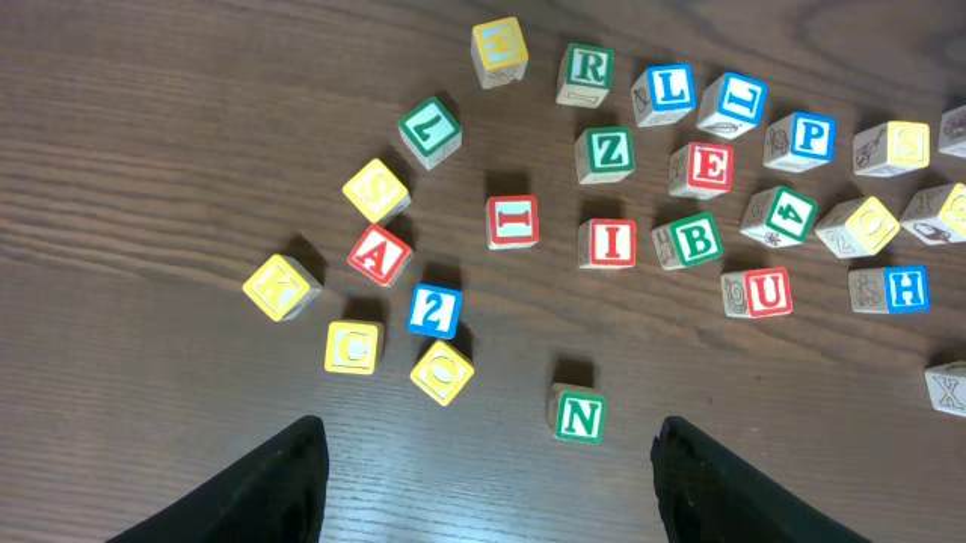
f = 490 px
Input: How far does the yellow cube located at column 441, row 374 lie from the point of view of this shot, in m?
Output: 0.302 m
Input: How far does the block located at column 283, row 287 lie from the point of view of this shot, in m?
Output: 0.296 m
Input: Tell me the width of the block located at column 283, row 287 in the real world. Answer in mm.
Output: 35 mm
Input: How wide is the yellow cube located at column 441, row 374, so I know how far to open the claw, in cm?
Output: 3.0 cm
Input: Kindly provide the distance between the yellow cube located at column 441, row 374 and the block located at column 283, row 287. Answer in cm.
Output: 11.0 cm
